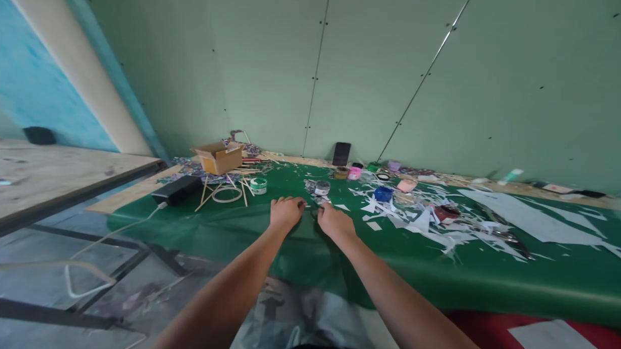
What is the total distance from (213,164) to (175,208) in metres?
0.233

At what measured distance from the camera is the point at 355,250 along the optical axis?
1.025ft

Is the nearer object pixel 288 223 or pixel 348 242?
pixel 348 242

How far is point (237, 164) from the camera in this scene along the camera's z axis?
2.139 ft

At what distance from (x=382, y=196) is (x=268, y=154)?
60.1 cm

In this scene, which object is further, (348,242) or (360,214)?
(360,214)

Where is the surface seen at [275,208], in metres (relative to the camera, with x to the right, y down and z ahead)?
(-0.094, 0.118, 0.419)

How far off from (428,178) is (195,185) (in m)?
0.989

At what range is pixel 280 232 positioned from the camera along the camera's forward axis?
12.89 inches

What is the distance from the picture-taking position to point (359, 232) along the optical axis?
1.417 ft

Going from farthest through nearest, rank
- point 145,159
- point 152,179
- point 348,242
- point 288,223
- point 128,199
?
point 145,159 > point 152,179 > point 128,199 > point 288,223 > point 348,242

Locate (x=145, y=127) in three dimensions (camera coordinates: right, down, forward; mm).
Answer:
(-859, -324, 794)

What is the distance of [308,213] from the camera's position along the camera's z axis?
1.631 ft

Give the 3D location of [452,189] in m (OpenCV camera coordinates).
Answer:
(0.626, 0.089, 0.779)

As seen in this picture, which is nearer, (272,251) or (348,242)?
(272,251)

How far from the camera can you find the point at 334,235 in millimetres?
345

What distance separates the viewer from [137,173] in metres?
0.613

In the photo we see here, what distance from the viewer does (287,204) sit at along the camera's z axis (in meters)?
0.409

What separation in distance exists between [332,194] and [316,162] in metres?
0.308

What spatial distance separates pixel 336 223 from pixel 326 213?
37mm

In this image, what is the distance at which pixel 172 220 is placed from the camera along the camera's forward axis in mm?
364

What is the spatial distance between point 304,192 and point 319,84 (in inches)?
22.80

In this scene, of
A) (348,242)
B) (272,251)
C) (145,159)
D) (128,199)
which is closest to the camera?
(272,251)
